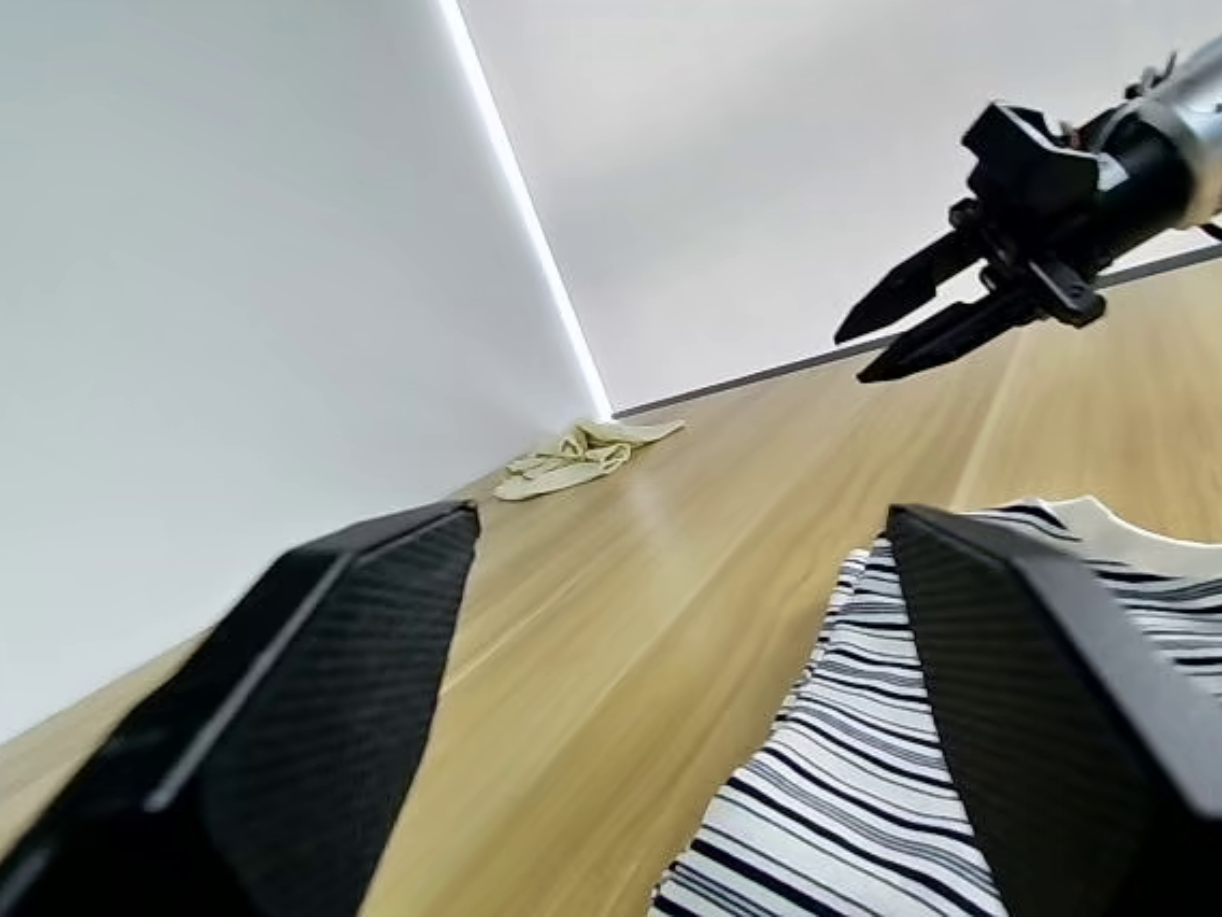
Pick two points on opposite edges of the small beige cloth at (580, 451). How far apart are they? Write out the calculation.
Actual size ≈ 22.6 cm
Edge pixels: (504, 477), (671, 422)
Size in pixels = √((671 − 504)² + (477 − 422)²) = 176 px
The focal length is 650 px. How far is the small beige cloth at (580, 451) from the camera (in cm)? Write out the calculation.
Depth = focal length × actual size / size in pixels = 650 × 22.6 / 176 = 83.5 cm
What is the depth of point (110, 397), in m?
0.601
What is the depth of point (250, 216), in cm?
70.7
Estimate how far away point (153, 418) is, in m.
0.627
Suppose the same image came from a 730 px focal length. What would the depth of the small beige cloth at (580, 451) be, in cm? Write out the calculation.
Depth = focal length × actual size / size in pixels = 730 × 22.6 / 176 = 93.7 cm
